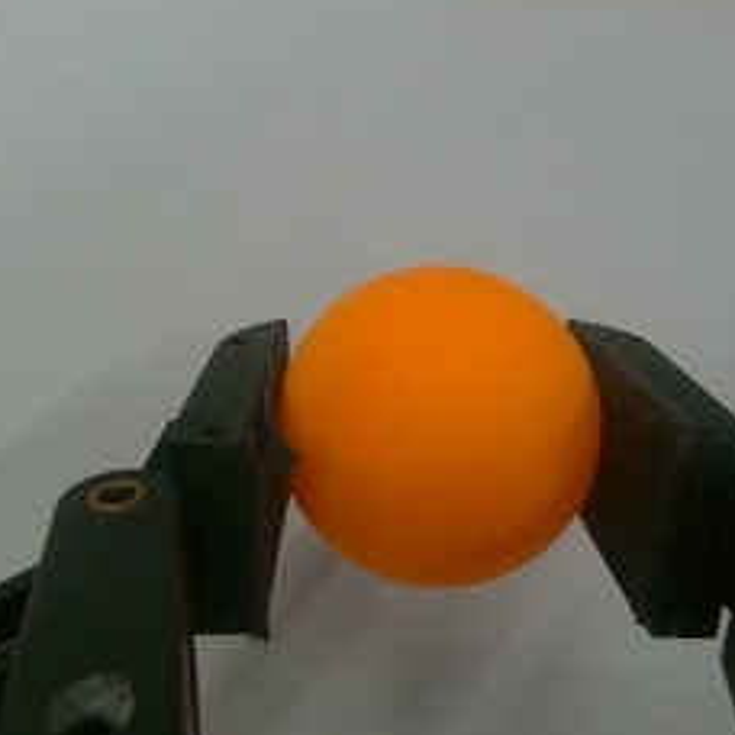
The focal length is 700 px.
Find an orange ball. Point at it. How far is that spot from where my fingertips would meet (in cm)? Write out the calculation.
Where the fingertips would meet: at (417, 383), depth: about 11.2 cm
Orange ball: at (436, 401), depth: about 8.4 cm
Ahead = object depth - fingertip depth = 8.4 - 11.2 = -2.8 cm
Right of the fingertips: about 0.0 cm
Down from the fingertips: about 0.2 cm
Distance = sqrt(ahead^2 + right^2 + down^2) = sqrt((-2.8)^2 + 0.0^2 + 0.2^2) = 2.8 cm
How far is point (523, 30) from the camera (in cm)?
20.4
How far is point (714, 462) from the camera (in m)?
0.075
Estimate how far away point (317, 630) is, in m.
0.124
